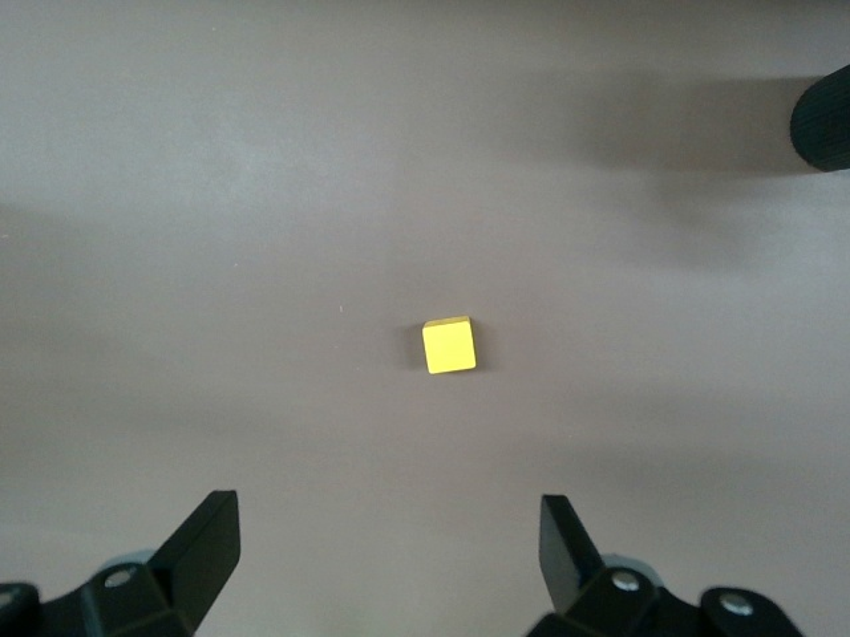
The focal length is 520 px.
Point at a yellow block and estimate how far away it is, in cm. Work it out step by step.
Pixel: (449, 351)
Endpoints: (445, 318), (452, 371)
Span in the image = √((452 - 445)² + (371 - 318)²) = 53 px
True span ≈ 5.5 cm
Depth = focal length × true span / span in the image = 520 × 5.5 / 53 = 54.0 cm
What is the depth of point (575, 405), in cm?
58.2
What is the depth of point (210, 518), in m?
0.131
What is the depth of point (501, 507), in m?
0.605
